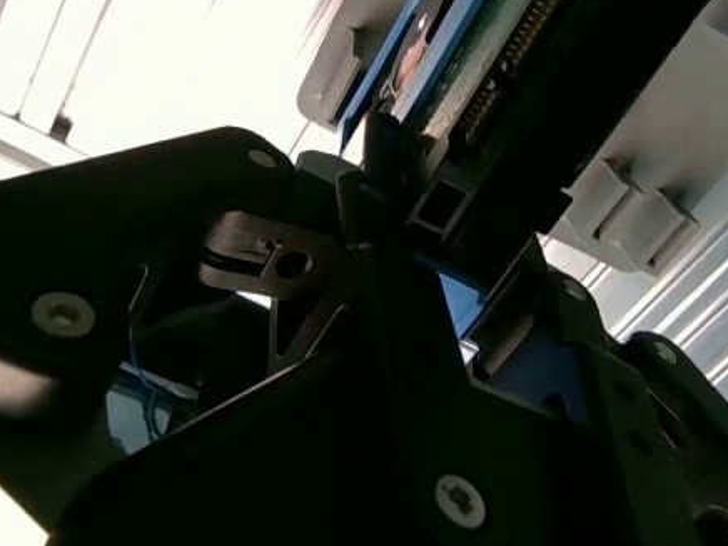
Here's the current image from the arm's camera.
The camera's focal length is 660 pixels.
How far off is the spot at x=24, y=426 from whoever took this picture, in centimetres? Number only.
7.1
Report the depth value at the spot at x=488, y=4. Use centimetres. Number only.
13.2
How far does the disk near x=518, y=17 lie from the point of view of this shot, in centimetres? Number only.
10.6
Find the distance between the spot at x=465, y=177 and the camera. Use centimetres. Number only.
11.7
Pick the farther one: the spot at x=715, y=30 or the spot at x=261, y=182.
spot at x=715, y=30
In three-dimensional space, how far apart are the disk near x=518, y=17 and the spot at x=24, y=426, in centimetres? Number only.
9.2
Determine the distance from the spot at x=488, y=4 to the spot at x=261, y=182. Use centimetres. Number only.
6.3
